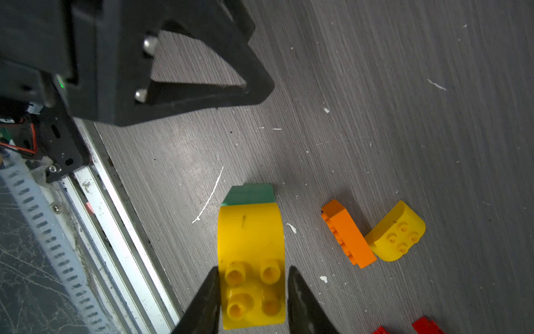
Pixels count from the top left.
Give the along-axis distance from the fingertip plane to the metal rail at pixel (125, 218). 122 mm
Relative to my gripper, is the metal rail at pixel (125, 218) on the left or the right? left
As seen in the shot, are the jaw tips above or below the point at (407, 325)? above
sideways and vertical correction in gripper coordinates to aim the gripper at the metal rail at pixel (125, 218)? left 170 mm; down 71 mm
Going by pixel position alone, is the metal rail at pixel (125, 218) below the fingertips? no
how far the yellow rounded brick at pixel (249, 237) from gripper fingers 21 mm
